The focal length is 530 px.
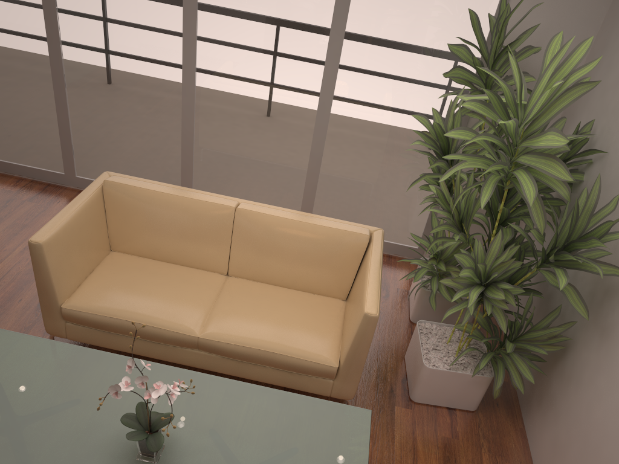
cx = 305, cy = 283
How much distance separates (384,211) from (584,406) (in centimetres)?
220

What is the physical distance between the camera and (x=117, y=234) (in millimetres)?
3265

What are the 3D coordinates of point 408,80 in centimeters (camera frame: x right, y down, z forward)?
(71, -141, 370)

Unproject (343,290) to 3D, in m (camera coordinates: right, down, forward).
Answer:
(0.23, 0.04, 3.25)

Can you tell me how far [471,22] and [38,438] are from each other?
307 centimetres

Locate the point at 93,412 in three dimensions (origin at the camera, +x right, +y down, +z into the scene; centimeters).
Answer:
(-86, 52, 217)

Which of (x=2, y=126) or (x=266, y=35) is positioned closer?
(x=266, y=35)

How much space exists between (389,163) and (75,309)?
8.08 feet

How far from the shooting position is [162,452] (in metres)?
2.07

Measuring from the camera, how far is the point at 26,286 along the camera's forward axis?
354cm

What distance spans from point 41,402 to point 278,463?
3.26 feet

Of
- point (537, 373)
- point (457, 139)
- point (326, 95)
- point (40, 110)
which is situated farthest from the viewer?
point (40, 110)

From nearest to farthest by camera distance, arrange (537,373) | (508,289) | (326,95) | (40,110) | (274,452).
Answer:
(274,452) → (508,289) → (537,373) → (326,95) → (40,110)

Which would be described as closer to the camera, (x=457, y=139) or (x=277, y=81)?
(x=457, y=139)

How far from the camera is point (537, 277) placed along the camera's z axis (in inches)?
138

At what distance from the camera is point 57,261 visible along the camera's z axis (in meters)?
2.78

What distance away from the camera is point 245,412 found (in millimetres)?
2285

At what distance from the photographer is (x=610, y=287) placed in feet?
8.49

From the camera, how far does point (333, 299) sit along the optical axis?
10.8 feet

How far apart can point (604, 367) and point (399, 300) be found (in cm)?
171

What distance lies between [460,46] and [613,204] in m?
1.32

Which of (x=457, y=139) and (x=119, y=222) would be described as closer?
(x=457, y=139)

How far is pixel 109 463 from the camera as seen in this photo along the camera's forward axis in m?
2.00
